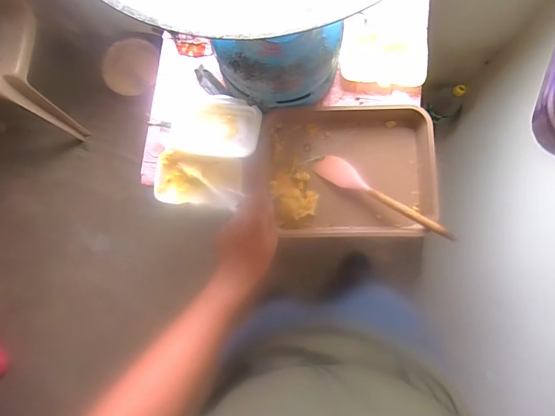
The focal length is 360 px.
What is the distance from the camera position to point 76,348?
162.6cm

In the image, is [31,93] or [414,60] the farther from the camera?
[31,93]

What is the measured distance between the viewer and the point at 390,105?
0.81m

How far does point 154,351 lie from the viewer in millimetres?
423

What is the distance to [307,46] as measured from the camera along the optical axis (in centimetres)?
66.2

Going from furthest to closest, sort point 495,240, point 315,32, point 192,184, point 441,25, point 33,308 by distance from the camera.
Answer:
point 33,308 → point 441,25 → point 495,240 → point 192,184 → point 315,32

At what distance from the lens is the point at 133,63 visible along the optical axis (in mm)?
1734

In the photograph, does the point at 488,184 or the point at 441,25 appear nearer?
the point at 488,184

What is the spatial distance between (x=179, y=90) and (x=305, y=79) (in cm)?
32.7

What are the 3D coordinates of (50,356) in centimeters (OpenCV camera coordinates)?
(-102.6, 67.3, 163.1)

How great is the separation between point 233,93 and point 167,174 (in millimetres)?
244

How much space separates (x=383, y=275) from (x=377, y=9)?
3.172 ft

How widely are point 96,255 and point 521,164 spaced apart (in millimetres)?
1575

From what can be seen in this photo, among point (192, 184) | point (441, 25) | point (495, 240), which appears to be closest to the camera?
point (192, 184)

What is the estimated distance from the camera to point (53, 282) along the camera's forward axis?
60.55 inches

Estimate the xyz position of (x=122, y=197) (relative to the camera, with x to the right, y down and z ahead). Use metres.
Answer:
(-0.695, -0.048, 1.619)

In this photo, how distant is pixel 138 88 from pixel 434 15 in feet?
4.38

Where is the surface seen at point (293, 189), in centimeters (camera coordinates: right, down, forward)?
(3.3, -3.8, 72.5)

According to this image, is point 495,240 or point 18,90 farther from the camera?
point 18,90

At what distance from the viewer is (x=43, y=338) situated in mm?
1607

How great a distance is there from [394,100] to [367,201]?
0.26 metres

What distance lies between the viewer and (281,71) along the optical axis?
67.6 centimetres

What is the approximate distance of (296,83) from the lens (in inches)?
27.45
